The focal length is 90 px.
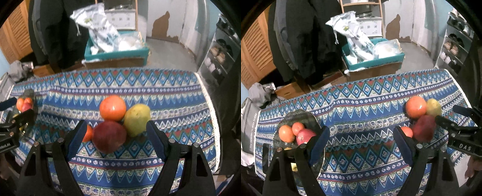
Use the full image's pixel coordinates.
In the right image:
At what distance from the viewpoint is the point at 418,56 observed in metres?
1.096

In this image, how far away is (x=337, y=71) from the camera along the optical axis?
734 mm

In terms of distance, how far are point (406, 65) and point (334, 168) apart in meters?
1.174

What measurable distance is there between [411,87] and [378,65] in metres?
0.241

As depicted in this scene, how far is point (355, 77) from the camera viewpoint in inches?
19.82

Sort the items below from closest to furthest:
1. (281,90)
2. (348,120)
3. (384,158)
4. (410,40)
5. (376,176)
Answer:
1. (376,176)
2. (384,158)
3. (348,120)
4. (281,90)
5. (410,40)

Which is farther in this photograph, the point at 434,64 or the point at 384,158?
the point at 434,64

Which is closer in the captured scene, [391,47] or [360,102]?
[360,102]

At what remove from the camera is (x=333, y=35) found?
0.413 meters

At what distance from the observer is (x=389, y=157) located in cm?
19.5

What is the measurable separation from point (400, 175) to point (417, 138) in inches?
4.12

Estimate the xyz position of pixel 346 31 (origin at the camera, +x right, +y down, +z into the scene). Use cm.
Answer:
(-7.5, -35.2, 36.5)

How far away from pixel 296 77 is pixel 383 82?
713 millimetres

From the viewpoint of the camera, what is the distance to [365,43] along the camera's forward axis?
45.9 cm

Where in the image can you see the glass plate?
[286, 117]

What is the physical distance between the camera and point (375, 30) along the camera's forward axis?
0.552m

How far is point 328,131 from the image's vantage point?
10.5 centimetres

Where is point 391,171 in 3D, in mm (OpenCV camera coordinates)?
(75, 172, 171)
